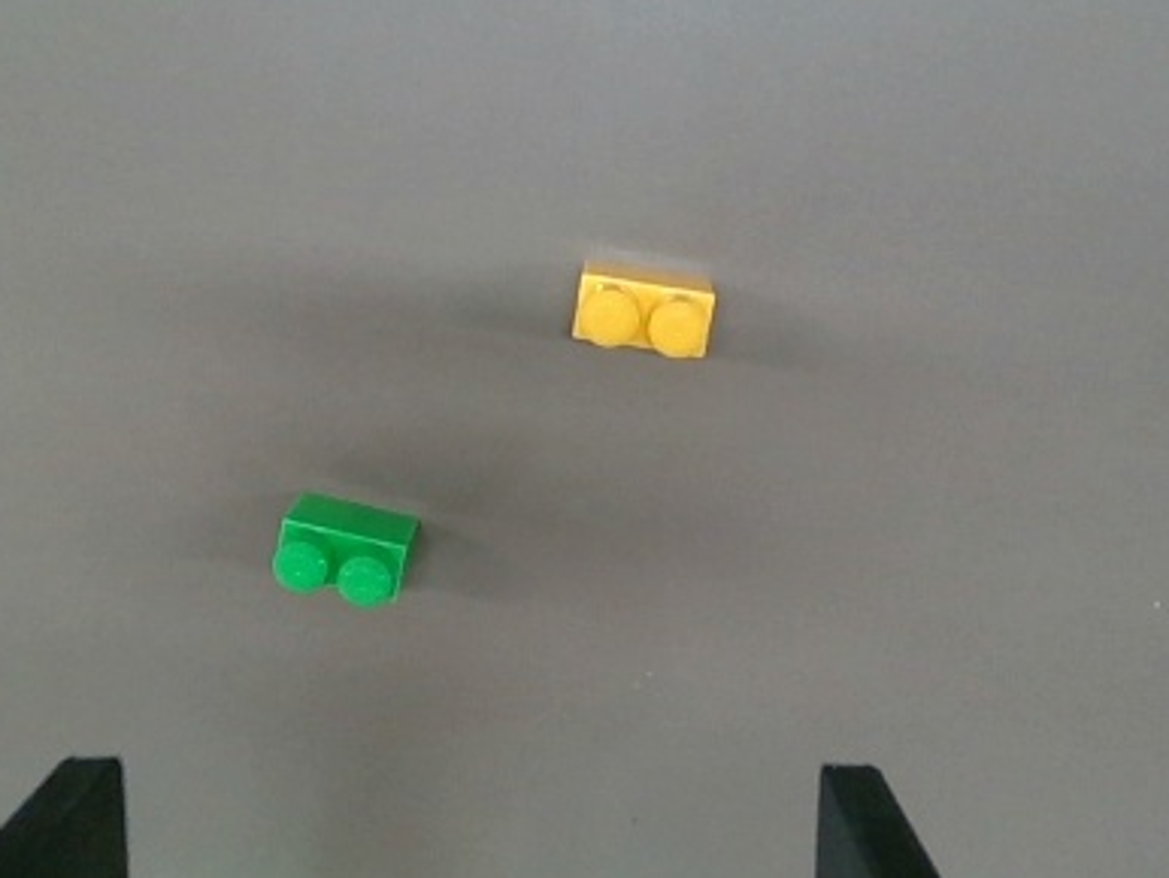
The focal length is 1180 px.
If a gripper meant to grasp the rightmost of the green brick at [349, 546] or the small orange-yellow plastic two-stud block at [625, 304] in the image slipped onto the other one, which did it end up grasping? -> the green brick
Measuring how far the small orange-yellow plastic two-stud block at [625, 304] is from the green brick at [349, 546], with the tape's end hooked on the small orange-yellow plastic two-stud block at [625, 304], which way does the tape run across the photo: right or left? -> left
